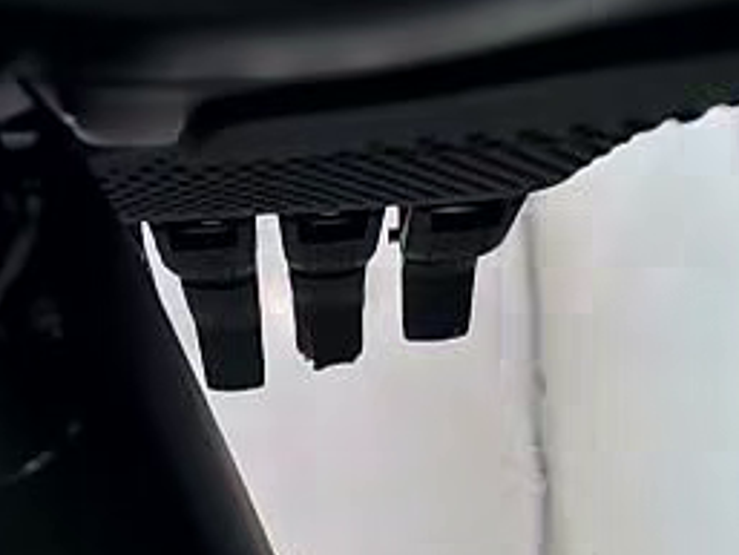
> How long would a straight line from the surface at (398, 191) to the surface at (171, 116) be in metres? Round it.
Around 0.03 m
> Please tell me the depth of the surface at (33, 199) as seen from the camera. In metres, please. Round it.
Around 0.06 m
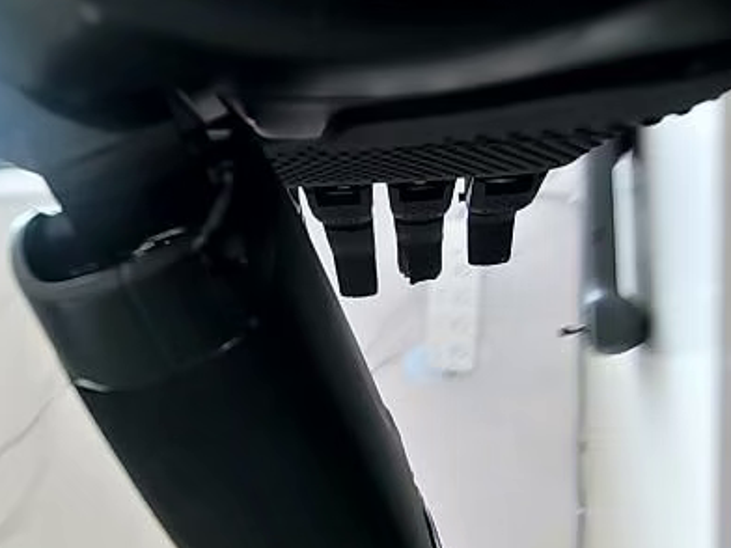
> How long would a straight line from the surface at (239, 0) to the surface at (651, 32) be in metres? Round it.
Around 0.04 m
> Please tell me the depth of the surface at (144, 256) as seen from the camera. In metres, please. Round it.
Around 0.06 m
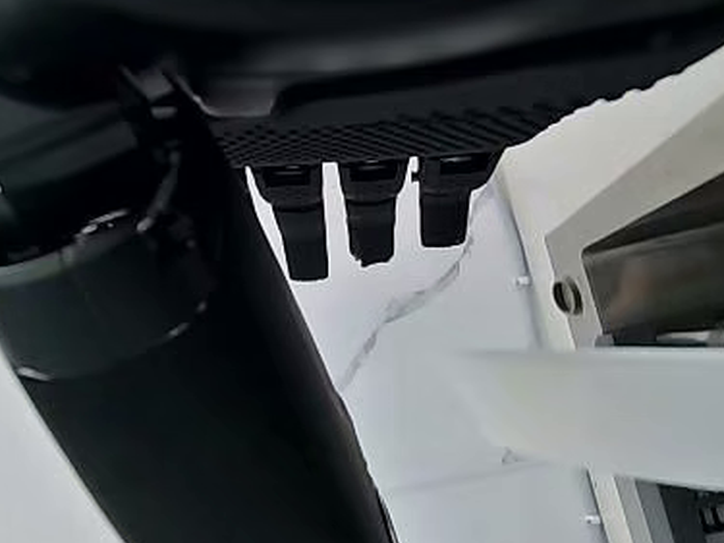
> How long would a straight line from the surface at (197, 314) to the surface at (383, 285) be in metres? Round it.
Around 0.49 m
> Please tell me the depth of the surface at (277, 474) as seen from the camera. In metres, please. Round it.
Around 0.07 m
